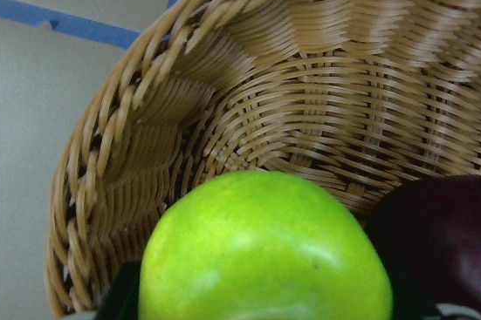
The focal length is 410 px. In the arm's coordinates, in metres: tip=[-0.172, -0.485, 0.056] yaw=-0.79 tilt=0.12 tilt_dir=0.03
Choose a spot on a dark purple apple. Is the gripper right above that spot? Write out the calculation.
Dark purple apple: at (443, 239)
Spot straight below the gripper: (255, 271)
Gap right in the image ≈ 0.071 m
Gap up in the image ≈ 0.013 m
Image right, in the arm's axes = (cos(yaw), sin(yaw)) = (cos(-0.79), sin(-0.79)) = (0.704, -0.710)
Image up, in the arm's axes = (-sin(yaw), cos(yaw)) = (0.710, 0.704)
Move = gap right × image right + gap up × image up = 0.071 × (0.704, -0.710) + 0.013 × (0.710, 0.704) = (0.059, -0.041) m
Target = tip + move = (-0.172, -0.485) + (0.059, -0.041) = (-0.113, -0.526) m
Distance to move = √(0.059² + (-0.041)²) = 0.072 m
Lined up (within 0.02 m)? 0.072 ≥ 0.02, so no
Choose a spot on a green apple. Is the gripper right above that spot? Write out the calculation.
Green apple: at (264, 256)
Spot straight below the gripper: (255, 271)
Gap right in the image ≈ -0.004 m
Gap up in the image ≈ 0.022 m
Image right, in the arm's axes = (cos(yaw), sin(yaw)) = (cos(-0.79), sin(-0.79)) = (0.704, -0.710)
Image up, in the arm's axes = (-sin(yaw), cos(yaw)) = (0.710, 0.704)
Move = gap right × image right + gap up × image up = -0.004 × (0.704, -0.710) + 0.022 × (0.710, 0.704) = (0.013, 0.018) m
Target = tip + move = (-0.172, -0.485) + (0.013, 0.018) = (-0.159, -0.467) m
Distance to move = √(0.013² + 0.018²) = 0.022 m
Lined up (within 0.02 m)? 0.022 ≥ 0.02, so no
